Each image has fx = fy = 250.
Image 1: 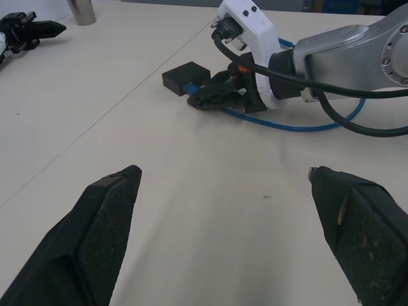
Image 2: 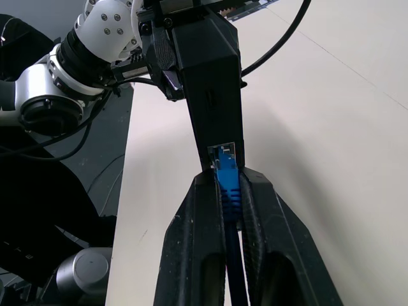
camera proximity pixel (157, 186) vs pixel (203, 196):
pixel (203, 196)
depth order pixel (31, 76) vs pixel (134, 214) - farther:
pixel (134, 214)
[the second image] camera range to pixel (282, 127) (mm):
329
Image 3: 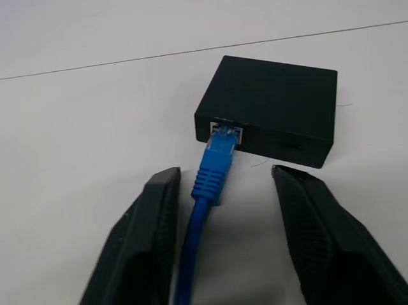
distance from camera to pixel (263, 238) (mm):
88
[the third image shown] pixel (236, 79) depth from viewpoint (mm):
115
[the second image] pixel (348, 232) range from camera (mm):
218
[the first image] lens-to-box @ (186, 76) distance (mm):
343
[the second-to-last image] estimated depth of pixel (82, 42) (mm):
233
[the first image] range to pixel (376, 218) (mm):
63
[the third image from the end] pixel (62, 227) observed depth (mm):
62
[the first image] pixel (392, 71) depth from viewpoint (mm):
192
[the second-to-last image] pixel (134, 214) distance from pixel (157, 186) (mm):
48
